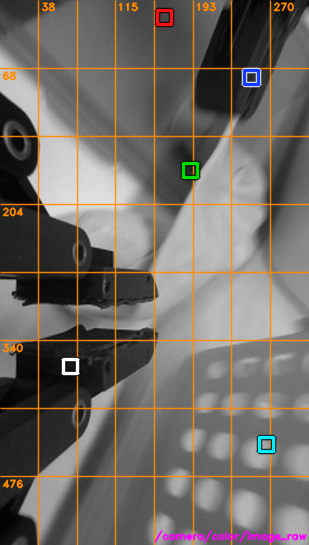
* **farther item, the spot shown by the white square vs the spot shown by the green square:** the spot shown by the green square
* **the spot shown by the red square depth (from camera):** 21.4 centimeters
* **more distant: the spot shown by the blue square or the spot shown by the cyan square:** the spot shown by the blue square
